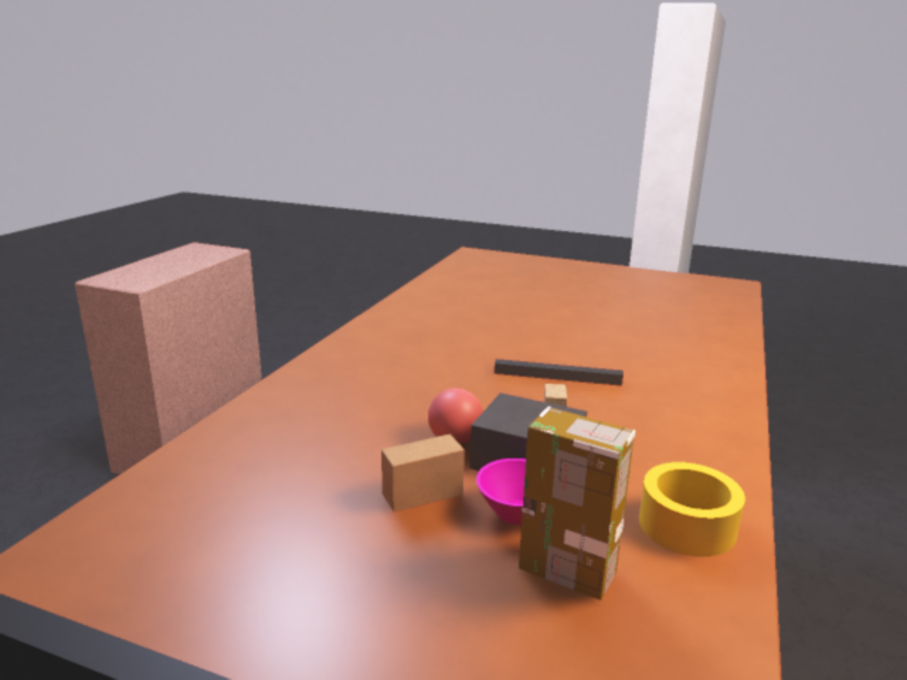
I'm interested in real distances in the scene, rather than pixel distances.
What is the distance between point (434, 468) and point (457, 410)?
4.5 in
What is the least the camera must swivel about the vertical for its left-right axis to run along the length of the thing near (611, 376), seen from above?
11 deg
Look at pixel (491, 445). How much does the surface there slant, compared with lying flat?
90 deg
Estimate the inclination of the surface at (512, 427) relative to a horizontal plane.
2 deg
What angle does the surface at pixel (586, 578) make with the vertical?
0 deg
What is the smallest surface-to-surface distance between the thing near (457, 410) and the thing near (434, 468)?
2.0 in
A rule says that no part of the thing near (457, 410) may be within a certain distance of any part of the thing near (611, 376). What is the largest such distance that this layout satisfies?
7.2 in
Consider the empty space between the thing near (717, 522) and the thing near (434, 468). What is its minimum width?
7.7 in
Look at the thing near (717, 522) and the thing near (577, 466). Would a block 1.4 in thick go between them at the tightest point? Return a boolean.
True
